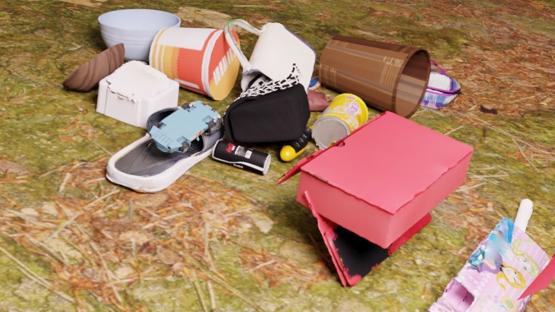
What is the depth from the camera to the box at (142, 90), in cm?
119.0
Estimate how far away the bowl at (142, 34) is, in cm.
139.0
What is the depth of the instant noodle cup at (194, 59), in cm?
130.6
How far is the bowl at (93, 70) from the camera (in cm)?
123.1
